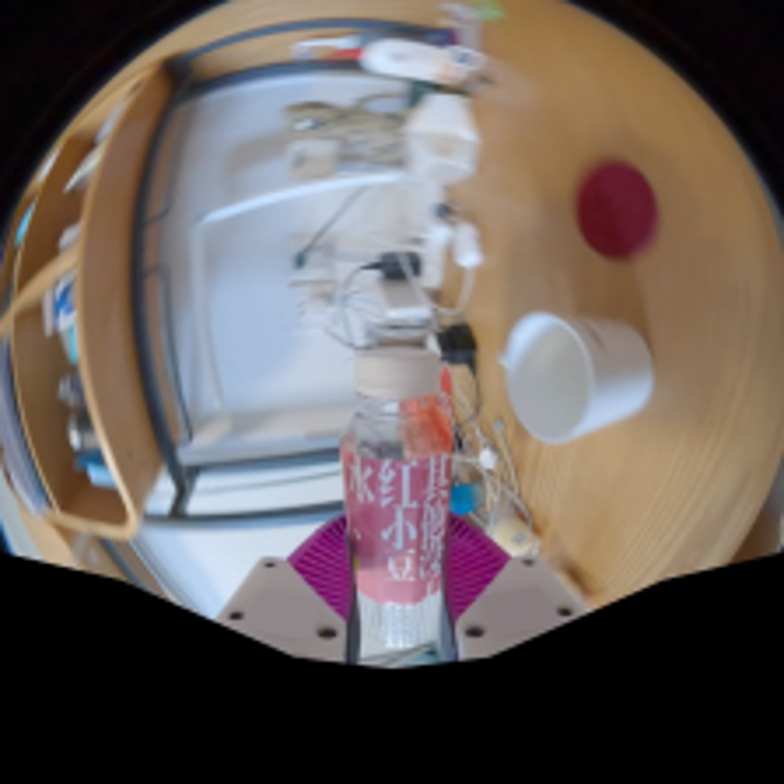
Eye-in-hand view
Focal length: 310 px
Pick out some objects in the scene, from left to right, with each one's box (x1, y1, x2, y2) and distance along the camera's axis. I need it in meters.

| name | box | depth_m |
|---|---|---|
| black power adapter | [371, 252, 420, 280] | 0.431 |
| black power adapter | [438, 322, 476, 374] | 0.381 |
| white mug | [500, 312, 654, 444] | 0.163 |

